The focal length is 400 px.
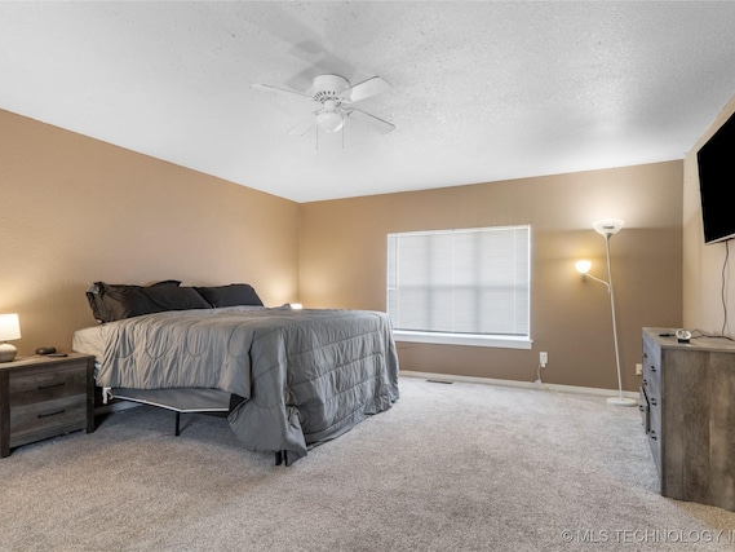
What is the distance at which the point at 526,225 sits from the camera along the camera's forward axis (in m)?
4.42

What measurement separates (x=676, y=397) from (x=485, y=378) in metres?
2.62

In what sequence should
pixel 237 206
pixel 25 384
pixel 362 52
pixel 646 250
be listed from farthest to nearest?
pixel 237 206
pixel 646 250
pixel 25 384
pixel 362 52

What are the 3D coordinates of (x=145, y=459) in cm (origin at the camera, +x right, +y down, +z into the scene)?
(-140, 116, 260)

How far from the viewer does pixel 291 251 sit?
5.75 m

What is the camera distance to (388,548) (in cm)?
167

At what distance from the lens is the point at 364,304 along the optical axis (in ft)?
17.7

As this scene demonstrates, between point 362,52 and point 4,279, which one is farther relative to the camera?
point 4,279

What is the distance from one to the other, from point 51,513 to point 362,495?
1.49m

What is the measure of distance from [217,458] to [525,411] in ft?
8.18

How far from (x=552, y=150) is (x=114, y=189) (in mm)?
3927

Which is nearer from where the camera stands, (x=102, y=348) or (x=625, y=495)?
(x=625, y=495)

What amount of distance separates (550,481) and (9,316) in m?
3.58

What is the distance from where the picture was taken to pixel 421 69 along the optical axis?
7.45 ft

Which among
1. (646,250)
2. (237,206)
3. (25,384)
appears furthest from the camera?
(237,206)

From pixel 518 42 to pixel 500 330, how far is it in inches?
128

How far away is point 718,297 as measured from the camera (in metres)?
2.68

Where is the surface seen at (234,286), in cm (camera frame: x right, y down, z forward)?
(-145, 11, 444)

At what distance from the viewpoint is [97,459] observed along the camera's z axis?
8.56 ft

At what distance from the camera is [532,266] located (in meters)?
4.38

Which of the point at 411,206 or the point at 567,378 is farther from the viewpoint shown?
the point at 411,206

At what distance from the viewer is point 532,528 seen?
1.79 m

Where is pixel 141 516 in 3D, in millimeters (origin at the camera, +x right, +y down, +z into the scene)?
(-1068, 1139, 1945)
